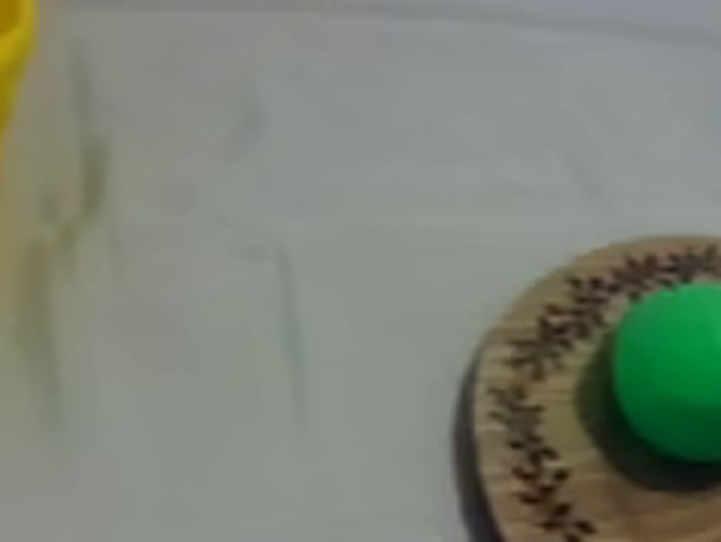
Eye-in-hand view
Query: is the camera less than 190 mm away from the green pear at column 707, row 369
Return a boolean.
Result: false
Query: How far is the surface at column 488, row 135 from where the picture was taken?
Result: 630 mm
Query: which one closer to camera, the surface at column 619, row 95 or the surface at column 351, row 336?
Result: the surface at column 351, row 336
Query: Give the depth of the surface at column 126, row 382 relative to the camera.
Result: 427 mm
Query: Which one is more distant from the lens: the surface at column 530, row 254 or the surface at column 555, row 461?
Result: the surface at column 530, row 254
